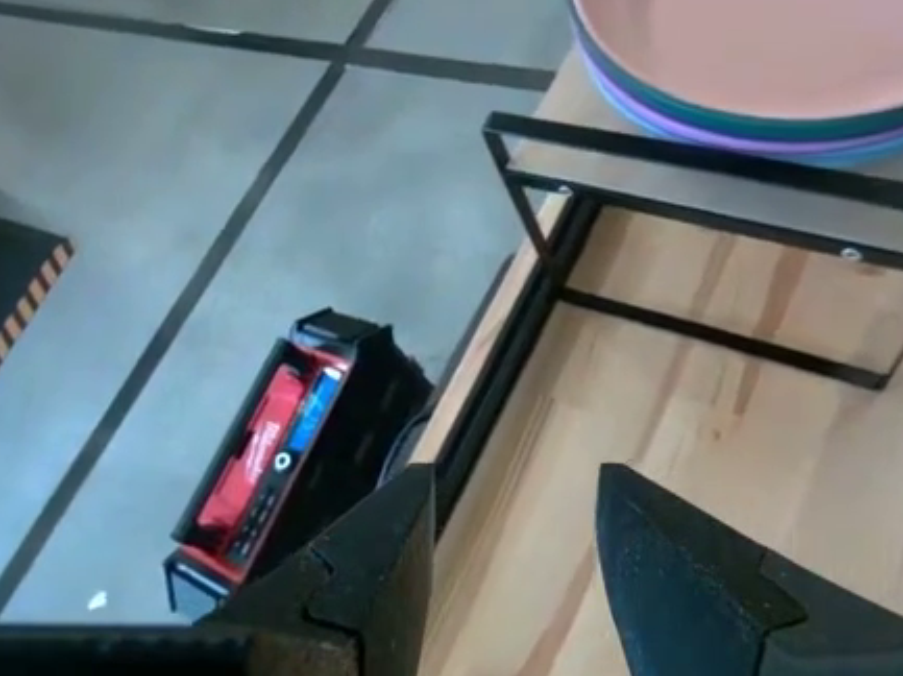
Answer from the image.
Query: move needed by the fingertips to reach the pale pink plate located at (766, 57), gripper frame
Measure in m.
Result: 0.113 meters right, then 0.085 meters up, then 0.206 meters forward
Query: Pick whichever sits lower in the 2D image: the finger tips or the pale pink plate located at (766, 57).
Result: the finger tips
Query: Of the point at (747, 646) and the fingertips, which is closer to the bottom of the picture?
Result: the point at (747, 646)
